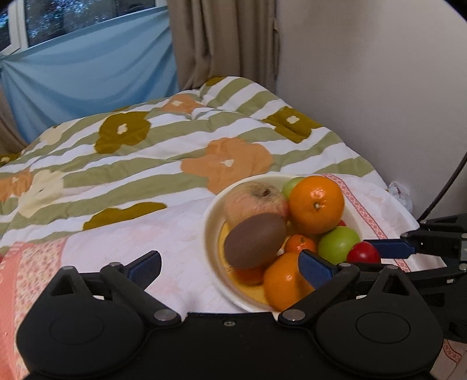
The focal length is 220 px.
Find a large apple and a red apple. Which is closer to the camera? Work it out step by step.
Large apple: at (252, 200), depth ≈ 22.1 cm
Red apple: at (363, 253), depth ≈ 15.4 cm
Compare the depths: 15.4 < 22.1
Answer: red apple
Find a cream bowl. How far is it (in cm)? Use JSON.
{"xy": [211, 210], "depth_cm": 25.9}
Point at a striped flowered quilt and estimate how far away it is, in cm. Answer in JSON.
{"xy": [131, 164], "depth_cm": 66.0}
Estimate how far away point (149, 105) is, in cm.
100.1
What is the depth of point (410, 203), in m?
0.647
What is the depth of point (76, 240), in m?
0.266
